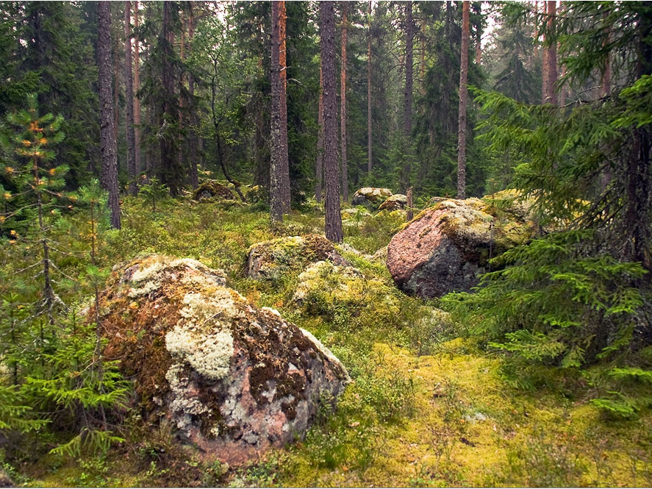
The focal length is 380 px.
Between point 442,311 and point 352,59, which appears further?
point 352,59

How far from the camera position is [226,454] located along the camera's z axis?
4.36 metres

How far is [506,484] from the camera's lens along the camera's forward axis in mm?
4258

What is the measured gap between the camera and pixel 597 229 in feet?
20.5

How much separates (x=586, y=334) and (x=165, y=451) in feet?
19.7

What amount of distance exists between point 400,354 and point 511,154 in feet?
14.1

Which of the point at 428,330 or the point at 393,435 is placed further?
the point at 428,330

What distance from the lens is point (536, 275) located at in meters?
6.22

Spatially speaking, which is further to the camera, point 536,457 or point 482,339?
point 482,339

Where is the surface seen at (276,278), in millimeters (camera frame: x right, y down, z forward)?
(-1258, 865, 9838)

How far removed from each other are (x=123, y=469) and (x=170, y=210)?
1629cm

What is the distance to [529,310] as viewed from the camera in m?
6.42

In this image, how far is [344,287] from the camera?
30.9 feet

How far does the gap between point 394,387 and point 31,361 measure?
4850mm

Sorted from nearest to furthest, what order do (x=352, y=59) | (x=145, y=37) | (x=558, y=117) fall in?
(x=558, y=117) < (x=145, y=37) < (x=352, y=59)

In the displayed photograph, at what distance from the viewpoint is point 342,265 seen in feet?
34.5

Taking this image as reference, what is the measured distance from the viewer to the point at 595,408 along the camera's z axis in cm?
534

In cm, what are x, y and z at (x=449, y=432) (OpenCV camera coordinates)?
(166, 253, 518)

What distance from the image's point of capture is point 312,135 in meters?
21.0

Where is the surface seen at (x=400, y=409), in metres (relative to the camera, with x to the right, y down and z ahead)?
(1.08, 2.39, 5.55)

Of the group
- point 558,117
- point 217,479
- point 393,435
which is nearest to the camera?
point 217,479

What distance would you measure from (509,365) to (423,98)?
84.4ft

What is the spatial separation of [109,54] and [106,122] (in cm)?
245
